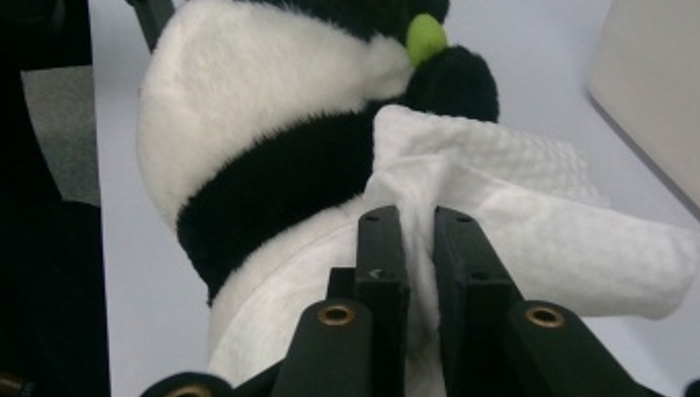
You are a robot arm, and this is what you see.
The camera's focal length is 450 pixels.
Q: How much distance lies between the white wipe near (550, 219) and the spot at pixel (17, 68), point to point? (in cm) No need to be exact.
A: 52cm
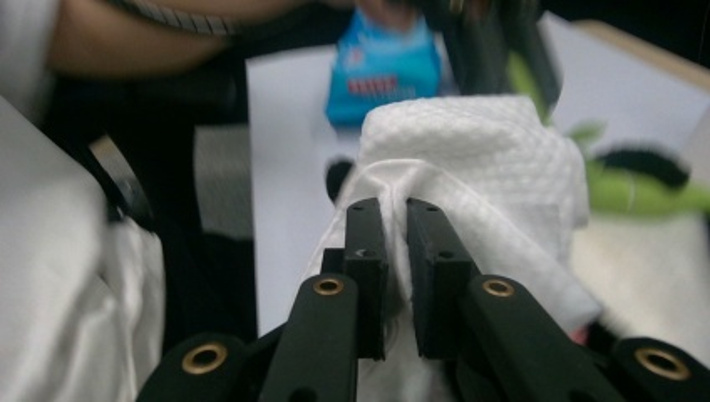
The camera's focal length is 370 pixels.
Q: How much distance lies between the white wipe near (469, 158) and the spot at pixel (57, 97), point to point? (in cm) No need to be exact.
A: 43cm
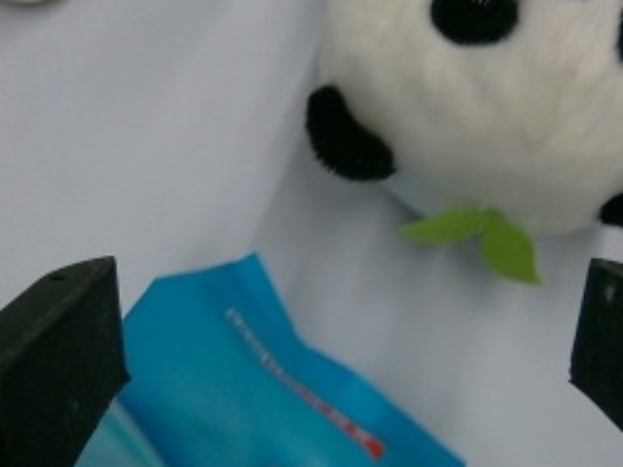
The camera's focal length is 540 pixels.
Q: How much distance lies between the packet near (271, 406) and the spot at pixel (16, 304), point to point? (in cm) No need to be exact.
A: 9cm
